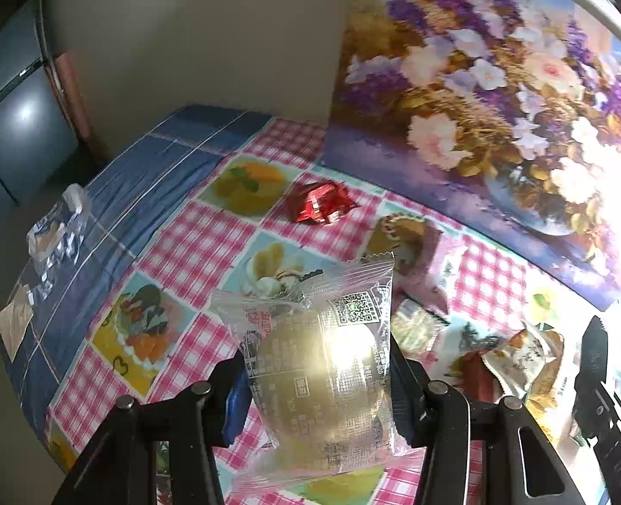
hey which is further back, pixel x=218, y=433 or pixel x=399, y=312 Pixel x=399, y=312.
hey which is further back, pixel x=432, y=62 or pixel x=110, y=240 Pixel x=110, y=240.
hey which is further back, pixel x=329, y=418 or pixel x=446, y=331 Pixel x=446, y=331.
How far back from the lens is pixel x=526, y=395? (Unit: millimeters) 173 mm.
Find the real distance, not the image one, between pixel x=218, y=433 and pixel x=446, y=331. (Unit: millimeters) 263 mm.
